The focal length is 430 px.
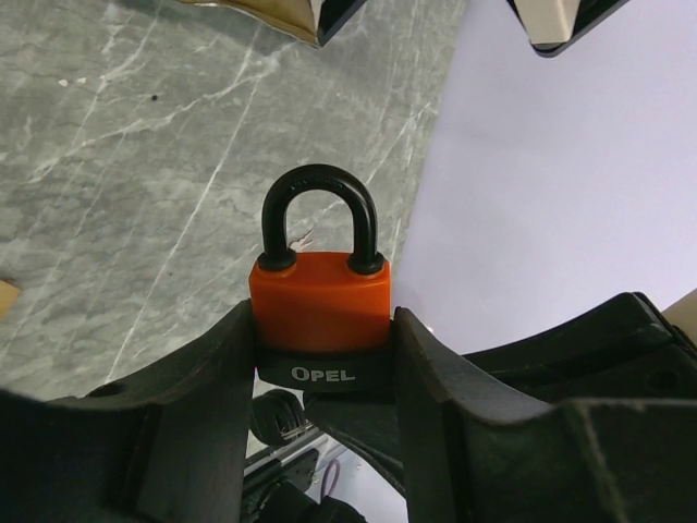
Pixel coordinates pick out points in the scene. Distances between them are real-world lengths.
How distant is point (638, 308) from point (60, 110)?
1.013 feet

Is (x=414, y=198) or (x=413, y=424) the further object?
(x=414, y=198)

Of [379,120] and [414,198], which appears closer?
[379,120]

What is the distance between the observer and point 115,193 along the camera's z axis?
29.1cm

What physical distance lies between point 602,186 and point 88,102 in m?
0.620

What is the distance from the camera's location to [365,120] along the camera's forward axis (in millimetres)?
514

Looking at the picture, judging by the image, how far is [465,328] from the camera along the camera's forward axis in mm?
707

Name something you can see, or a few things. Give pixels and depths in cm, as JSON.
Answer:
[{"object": "orange padlock", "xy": [322, 300], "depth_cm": 12.1}]

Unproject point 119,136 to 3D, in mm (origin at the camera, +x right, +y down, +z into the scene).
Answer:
(-152, -85, 282)

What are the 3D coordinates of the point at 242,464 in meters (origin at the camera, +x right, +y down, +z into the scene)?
(-0.027, 0.052, 0.111)

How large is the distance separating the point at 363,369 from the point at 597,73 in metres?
0.655

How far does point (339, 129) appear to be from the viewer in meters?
0.476

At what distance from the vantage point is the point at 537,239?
2.112 feet

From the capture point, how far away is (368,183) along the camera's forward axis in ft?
1.847

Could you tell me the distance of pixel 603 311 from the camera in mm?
152

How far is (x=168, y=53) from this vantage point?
0.963 feet

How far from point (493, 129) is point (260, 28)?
0.441 metres

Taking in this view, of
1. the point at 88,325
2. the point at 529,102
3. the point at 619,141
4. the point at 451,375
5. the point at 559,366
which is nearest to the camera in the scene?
the point at 451,375
